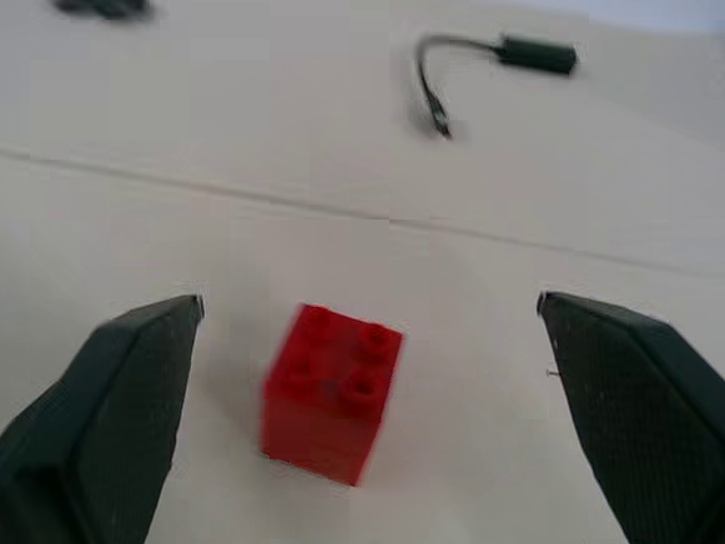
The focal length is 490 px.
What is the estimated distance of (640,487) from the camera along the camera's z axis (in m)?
0.07

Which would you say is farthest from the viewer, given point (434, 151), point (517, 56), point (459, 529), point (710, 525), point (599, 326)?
point (517, 56)

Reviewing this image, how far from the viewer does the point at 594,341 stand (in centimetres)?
8.2

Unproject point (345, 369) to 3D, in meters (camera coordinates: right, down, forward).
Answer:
(-0.005, 0.027, 0.135)

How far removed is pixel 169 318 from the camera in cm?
8.3

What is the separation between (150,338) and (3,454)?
25 mm

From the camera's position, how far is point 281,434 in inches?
5.46

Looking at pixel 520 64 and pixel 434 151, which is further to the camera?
pixel 520 64

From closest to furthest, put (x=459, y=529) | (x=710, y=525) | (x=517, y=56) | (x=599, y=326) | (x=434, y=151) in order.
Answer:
(x=710, y=525), (x=599, y=326), (x=459, y=529), (x=434, y=151), (x=517, y=56)

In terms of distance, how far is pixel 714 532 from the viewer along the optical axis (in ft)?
0.20

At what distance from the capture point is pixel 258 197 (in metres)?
0.25

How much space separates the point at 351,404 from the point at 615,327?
0.227 ft

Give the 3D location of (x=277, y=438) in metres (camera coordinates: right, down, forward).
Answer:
(-0.025, 0.048, 0.141)

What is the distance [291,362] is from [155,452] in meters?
0.06

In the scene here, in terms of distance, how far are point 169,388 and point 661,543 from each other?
0.08m

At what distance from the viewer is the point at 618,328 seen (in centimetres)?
7.7

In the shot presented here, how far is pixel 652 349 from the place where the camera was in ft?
0.23

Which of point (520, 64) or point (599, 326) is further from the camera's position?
point (520, 64)

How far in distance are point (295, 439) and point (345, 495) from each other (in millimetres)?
24

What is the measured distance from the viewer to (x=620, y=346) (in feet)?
0.25

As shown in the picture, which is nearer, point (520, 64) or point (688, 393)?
point (688, 393)

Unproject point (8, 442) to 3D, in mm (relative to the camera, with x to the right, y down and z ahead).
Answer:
(-42, 20, 56)

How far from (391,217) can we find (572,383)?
169 millimetres
